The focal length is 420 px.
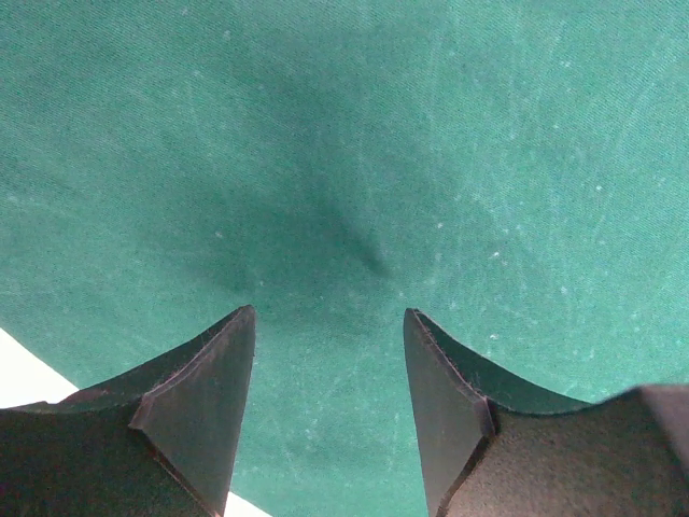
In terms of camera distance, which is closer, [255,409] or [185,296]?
[185,296]

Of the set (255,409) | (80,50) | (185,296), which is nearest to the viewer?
(80,50)

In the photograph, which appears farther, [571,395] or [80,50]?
[571,395]

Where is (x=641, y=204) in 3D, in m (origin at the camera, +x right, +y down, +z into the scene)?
(0.116, -0.024, 0.165)

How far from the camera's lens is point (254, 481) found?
210mm

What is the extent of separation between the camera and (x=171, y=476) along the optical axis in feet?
0.26

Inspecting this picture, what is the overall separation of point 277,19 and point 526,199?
0.362 ft

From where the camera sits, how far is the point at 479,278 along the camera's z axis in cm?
17.4

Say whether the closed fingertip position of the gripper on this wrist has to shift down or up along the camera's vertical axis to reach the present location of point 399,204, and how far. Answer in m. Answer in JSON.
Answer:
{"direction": "up", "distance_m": 0.042}

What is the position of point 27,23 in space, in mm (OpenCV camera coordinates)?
(-103, -77, 134)

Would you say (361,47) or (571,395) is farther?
(571,395)

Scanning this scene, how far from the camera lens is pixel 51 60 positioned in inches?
5.44

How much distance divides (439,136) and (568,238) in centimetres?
6.9

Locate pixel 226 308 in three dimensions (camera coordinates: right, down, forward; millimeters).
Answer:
(-50, 18, 174)

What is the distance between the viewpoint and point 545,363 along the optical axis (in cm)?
19.1

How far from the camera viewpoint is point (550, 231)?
6.60 inches

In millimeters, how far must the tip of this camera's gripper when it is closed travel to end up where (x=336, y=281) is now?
25

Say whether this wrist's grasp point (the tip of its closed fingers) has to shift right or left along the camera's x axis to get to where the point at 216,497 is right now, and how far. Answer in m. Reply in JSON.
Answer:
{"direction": "left", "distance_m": 0.026}

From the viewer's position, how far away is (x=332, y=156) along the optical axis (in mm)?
153

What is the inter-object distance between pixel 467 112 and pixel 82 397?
0.14m

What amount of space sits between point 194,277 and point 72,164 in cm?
5.9

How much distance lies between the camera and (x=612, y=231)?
0.554ft

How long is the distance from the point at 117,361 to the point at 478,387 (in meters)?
0.16

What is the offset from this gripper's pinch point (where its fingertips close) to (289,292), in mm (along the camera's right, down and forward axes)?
(-17, -7, 23)

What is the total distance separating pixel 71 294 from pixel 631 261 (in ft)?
0.76

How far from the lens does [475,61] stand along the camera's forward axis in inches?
5.66

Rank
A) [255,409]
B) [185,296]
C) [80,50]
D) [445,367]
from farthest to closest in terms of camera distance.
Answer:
1. [255,409]
2. [185,296]
3. [80,50]
4. [445,367]
